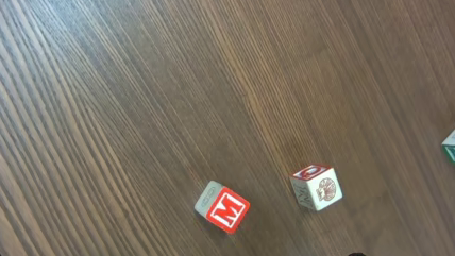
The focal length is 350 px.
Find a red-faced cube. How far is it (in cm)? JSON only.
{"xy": [222, 207], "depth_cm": 28.2}
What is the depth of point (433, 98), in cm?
36.4
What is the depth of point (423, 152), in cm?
36.6
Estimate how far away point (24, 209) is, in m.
0.274
